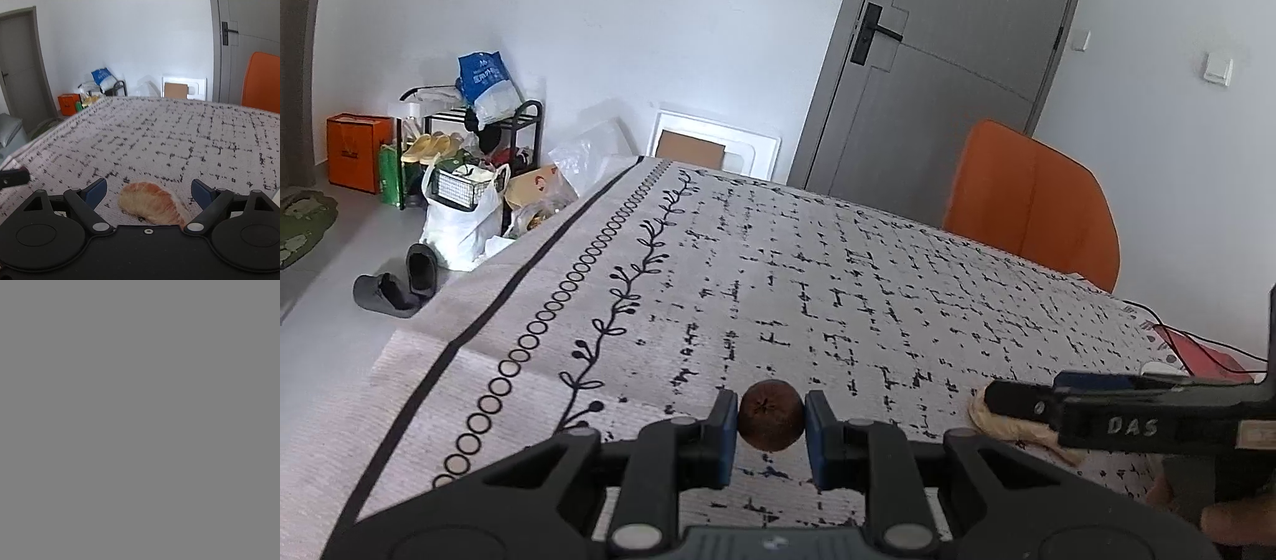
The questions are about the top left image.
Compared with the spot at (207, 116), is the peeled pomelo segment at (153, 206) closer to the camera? Yes.
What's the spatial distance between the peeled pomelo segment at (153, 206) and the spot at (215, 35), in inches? 60.7 in.
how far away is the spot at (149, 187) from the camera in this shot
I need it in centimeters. 16.3 cm.
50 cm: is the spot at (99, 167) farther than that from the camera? No.
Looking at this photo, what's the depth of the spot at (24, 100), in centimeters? 200.3 cm.
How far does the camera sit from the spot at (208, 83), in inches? 55.4 in.
